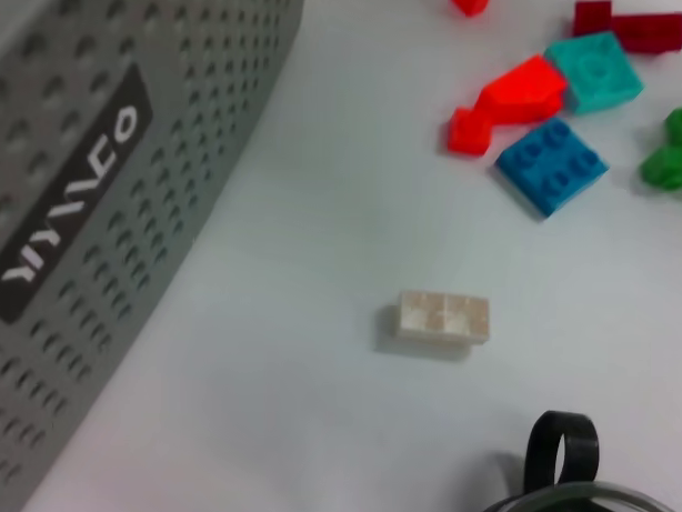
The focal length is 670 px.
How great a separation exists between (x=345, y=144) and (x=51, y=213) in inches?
6.26

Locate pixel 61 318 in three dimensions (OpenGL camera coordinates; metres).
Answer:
(-0.066, -0.015, -0.159)

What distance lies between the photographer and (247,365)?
233 millimetres

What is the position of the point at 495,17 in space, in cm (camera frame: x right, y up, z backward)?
(7.1, 10.9, -31.5)

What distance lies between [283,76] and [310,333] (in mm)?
116

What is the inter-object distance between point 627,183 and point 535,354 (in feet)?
0.292

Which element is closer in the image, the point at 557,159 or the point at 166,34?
the point at 166,34

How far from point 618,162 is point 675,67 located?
2.55 inches

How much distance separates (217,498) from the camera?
21.4 centimetres

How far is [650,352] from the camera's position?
0.251 m

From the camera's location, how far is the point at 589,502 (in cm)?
19.9

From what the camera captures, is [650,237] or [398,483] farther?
[650,237]

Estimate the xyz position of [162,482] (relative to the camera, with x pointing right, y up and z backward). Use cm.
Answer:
(-5.7, -7.2, -21.5)

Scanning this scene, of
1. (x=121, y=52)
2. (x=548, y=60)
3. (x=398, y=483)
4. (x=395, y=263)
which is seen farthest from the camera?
(x=548, y=60)

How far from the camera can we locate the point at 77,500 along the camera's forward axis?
0.210 meters

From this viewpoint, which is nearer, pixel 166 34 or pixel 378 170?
pixel 166 34

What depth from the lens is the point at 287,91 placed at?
285 mm

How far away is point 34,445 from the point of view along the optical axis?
0.585 feet

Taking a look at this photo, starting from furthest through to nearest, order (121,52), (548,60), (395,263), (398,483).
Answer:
1. (548,60)
2. (395,263)
3. (398,483)
4. (121,52)

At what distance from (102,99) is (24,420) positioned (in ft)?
0.272

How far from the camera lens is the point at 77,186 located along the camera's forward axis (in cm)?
13.9

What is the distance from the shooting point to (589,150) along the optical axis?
273 mm

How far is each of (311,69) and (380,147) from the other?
47mm
